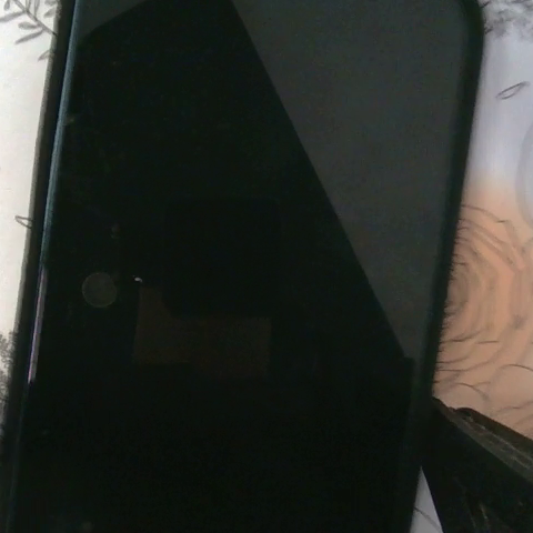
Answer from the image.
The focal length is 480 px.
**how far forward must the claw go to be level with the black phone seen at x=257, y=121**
Looking down the gripper's axis, the fingertips are behind the black phone seen at x=257, y=121 by 1.8 centimeters.

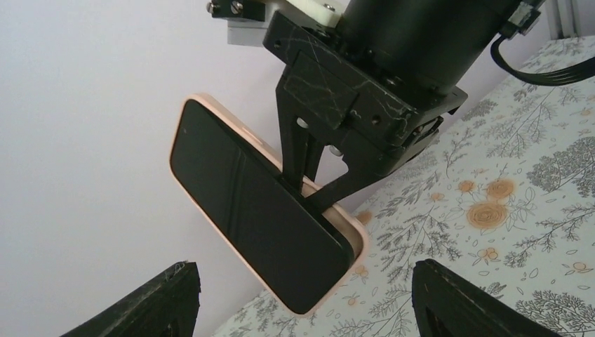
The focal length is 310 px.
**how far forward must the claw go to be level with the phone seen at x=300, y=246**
Looking down the gripper's axis, the fingertips are behind the phone seen at x=300, y=246 by 6.7 centimeters.

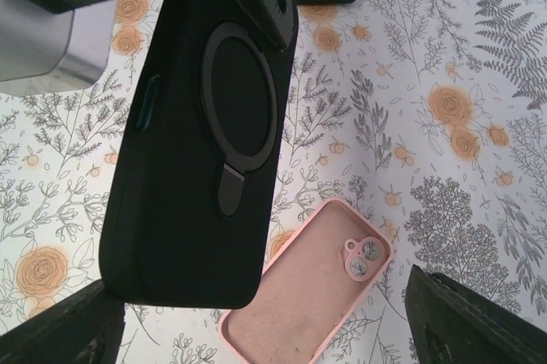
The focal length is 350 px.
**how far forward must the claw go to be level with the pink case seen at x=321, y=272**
Looking down the gripper's axis, the fingertips are behind the pink case seen at x=321, y=272 by 16.0 centimeters.

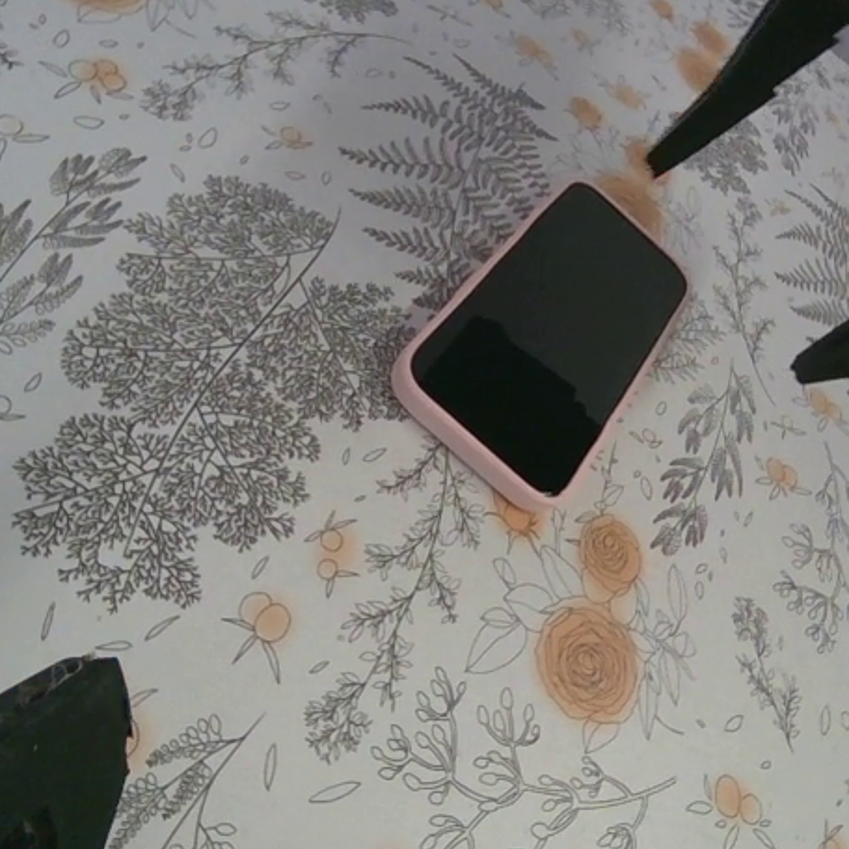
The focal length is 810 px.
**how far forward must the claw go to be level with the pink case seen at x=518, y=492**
Looking down the gripper's axis, the fingertips are behind the pink case seen at x=518, y=492 by 16.3 centimeters.

